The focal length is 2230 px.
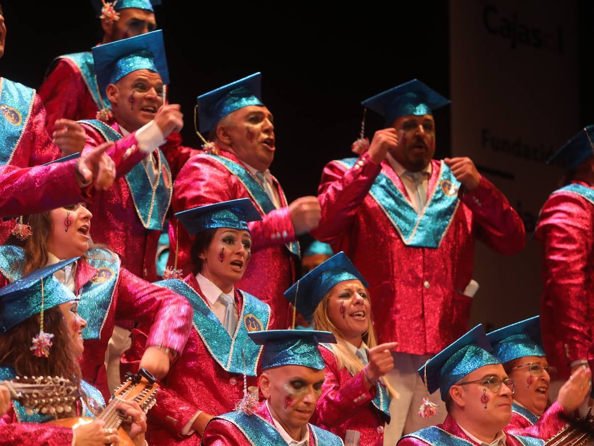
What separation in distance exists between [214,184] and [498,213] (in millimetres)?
1569

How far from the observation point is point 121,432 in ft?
23.0

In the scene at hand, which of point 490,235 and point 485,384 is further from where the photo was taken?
point 490,235

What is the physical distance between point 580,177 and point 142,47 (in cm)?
281

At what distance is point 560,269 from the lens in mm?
11093

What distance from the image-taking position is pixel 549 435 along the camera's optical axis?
921 cm

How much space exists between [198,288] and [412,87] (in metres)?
2.49

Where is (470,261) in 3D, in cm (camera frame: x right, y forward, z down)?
(86, 1102, 19)

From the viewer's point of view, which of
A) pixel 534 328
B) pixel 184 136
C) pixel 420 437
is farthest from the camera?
pixel 184 136

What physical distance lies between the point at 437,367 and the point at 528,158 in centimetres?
716

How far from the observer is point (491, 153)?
616 inches

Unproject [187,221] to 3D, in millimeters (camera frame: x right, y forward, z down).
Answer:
(-465, 9469, -7)

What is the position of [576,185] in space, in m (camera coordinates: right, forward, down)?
(1.47, 11.73, -0.20)

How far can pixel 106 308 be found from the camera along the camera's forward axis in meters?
8.27

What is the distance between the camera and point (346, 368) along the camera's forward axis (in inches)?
374

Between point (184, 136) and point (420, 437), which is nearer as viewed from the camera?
point (420, 437)

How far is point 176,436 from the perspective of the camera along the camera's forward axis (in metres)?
8.48

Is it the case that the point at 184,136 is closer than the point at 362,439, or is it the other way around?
the point at 362,439

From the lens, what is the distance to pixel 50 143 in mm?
9430

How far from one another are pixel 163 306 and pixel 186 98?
5485 millimetres

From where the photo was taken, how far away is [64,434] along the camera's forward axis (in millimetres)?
6485

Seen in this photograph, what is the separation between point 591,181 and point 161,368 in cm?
460

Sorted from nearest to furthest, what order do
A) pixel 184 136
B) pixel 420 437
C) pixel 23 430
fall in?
pixel 23 430 < pixel 420 437 < pixel 184 136
